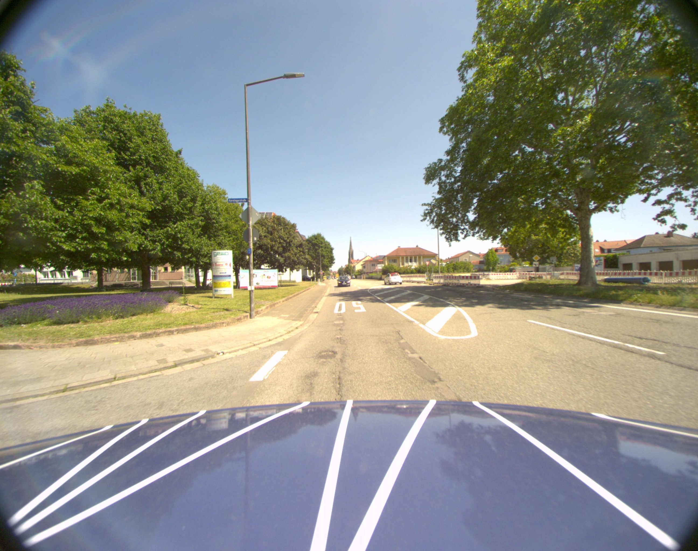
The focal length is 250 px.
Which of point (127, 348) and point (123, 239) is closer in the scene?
point (127, 348)

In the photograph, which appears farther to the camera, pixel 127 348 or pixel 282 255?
pixel 282 255

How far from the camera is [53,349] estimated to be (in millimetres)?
5428

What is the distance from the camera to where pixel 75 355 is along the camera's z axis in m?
5.38

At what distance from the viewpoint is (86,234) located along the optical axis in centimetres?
1004

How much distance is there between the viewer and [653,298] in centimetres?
924

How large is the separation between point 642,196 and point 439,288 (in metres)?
13.5

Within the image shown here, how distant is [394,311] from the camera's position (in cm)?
1081

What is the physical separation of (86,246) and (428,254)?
233 ft

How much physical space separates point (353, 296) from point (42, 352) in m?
15.5

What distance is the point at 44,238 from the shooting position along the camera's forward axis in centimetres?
849

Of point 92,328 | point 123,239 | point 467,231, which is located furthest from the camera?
point 467,231

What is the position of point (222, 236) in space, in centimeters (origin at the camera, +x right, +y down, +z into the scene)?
(-1080, -354, 2067)

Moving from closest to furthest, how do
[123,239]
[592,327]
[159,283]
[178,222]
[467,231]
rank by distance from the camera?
[592,327], [123,239], [178,222], [467,231], [159,283]

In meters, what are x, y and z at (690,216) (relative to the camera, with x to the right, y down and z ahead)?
(18.21, -3.30, 13.13)

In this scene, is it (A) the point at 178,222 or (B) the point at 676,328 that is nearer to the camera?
(B) the point at 676,328

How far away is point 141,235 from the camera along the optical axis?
46.7ft

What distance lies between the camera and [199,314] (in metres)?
9.27

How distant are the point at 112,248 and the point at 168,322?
6.32 m

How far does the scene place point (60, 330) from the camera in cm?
686

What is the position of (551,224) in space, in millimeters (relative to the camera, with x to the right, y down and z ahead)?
(16965, -4563, 20686)

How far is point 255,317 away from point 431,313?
7051 millimetres

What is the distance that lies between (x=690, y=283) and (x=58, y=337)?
93.9ft
